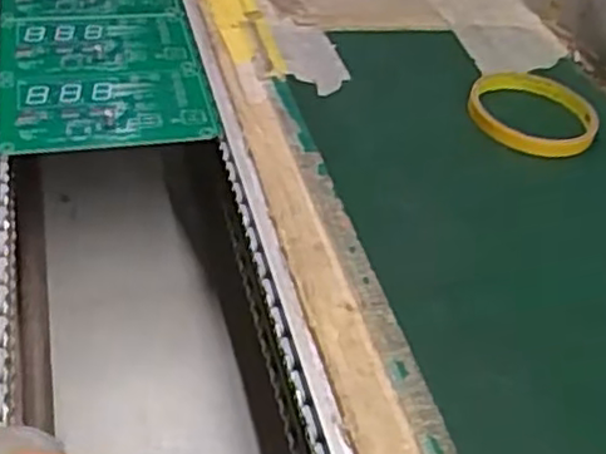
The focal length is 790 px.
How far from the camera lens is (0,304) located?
36.7cm

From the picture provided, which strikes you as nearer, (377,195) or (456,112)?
(377,195)

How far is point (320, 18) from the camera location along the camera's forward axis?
0.60m

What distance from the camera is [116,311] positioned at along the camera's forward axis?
20.22 inches

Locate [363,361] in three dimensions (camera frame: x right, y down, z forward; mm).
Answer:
(26, 58, 340)

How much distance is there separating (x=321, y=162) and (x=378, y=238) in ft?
0.20

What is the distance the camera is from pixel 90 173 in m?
0.59

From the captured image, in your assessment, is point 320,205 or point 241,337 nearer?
point 320,205

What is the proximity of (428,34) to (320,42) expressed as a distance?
8.9 centimetres

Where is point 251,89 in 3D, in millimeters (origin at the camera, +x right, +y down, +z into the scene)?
(-32, -86, 498)

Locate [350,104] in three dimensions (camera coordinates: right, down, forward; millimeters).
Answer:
(30, -78, 504)

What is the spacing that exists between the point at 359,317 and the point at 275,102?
7.04 inches

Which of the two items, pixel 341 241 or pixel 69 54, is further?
pixel 69 54

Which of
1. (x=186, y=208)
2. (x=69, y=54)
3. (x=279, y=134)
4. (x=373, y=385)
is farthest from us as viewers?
(x=186, y=208)

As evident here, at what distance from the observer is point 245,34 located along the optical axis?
54.9 cm

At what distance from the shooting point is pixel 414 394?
0.33 metres

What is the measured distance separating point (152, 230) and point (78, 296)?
0.269ft

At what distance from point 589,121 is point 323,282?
0.789 ft

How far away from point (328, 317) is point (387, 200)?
9.6cm

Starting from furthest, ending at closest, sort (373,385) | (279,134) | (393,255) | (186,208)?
(186,208)
(279,134)
(393,255)
(373,385)

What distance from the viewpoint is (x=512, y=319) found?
371 millimetres

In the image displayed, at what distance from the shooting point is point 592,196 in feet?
1.49

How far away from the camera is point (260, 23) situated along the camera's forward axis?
56.0 centimetres
